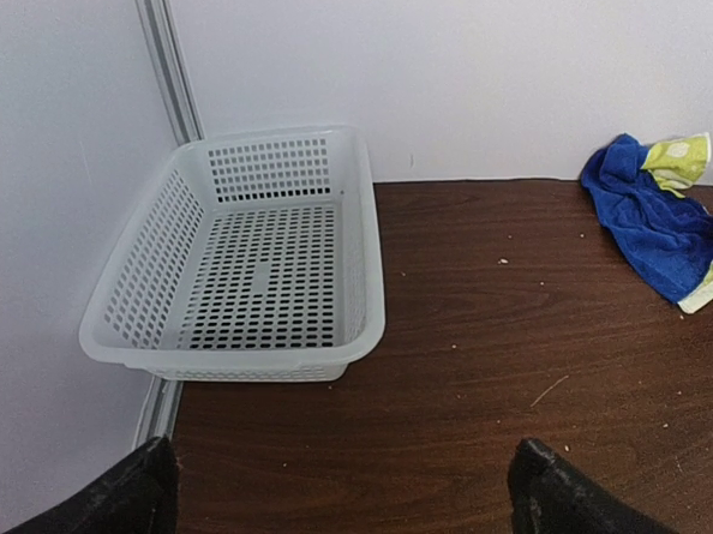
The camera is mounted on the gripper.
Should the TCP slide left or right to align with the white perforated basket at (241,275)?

left

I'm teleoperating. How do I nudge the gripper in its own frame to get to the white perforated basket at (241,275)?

left by 4.8 in; down by 5.0 in; forward by 14.1 in

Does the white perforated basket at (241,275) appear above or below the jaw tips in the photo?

above

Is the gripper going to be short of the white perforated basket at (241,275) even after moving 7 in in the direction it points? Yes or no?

yes

